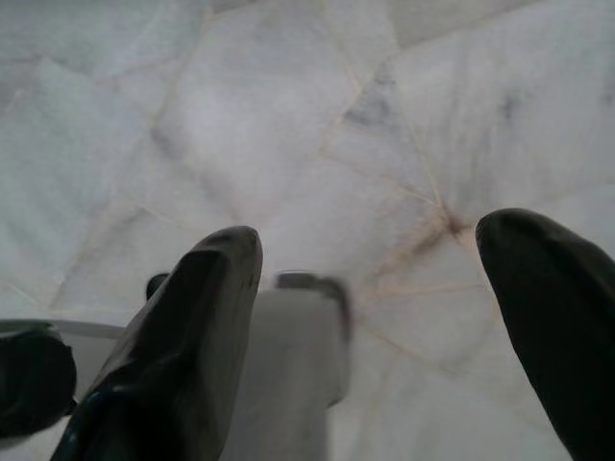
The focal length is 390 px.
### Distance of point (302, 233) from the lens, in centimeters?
approximately 61.7 centimeters

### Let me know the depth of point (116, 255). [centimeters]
approximately 66.6 centimeters

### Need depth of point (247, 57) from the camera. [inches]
approximately 24.5 inches

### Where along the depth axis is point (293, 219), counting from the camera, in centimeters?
approximately 61.9 centimeters

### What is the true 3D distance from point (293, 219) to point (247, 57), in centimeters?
approximately 27.1 centimeters

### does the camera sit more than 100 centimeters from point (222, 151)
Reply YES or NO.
NO

